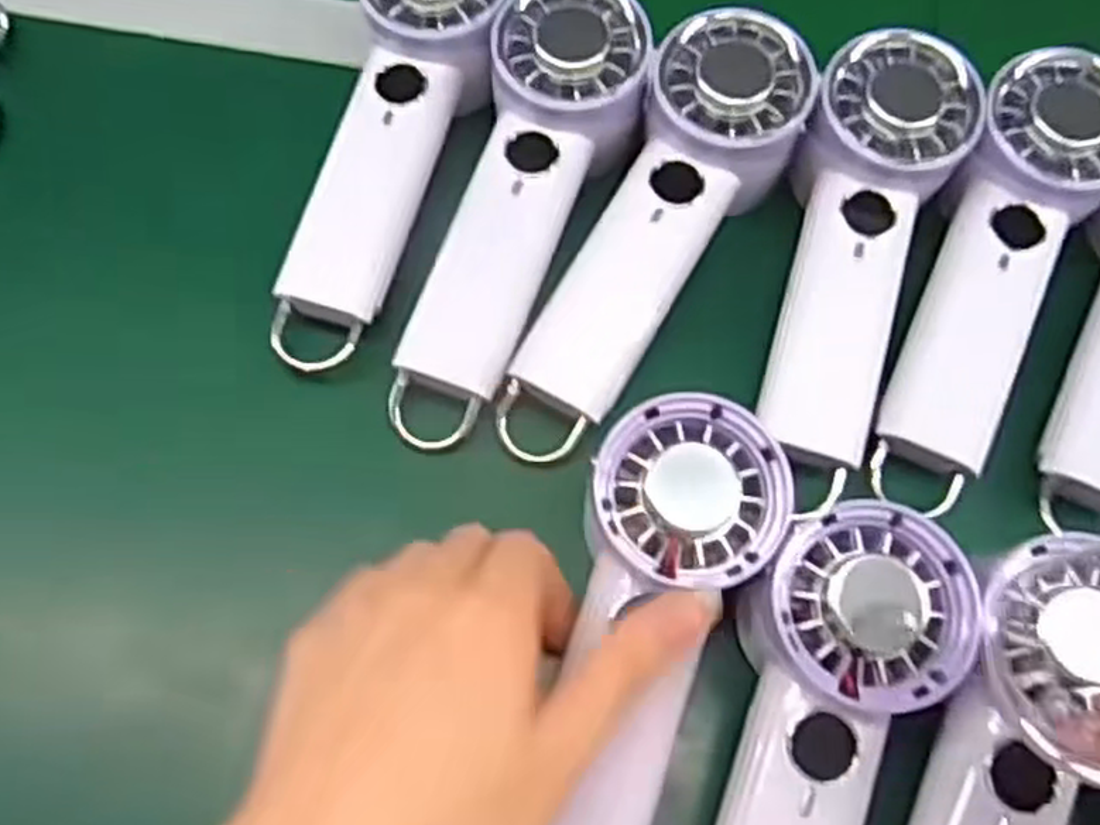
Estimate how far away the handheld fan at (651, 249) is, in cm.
39.7
